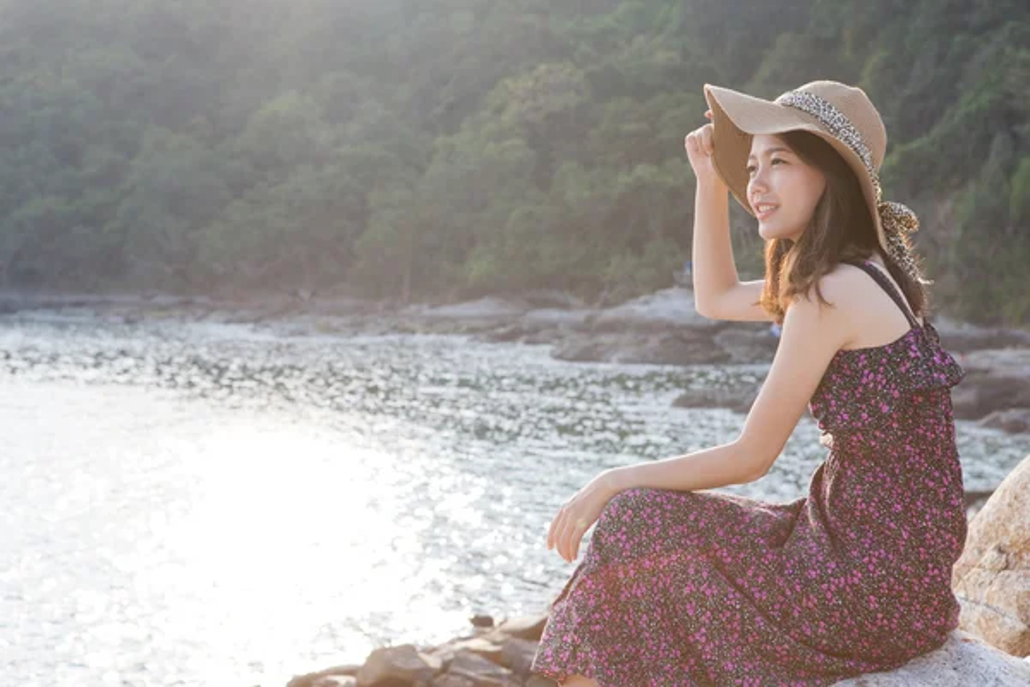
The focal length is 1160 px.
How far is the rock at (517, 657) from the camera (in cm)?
628.9
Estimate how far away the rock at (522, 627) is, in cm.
675.0
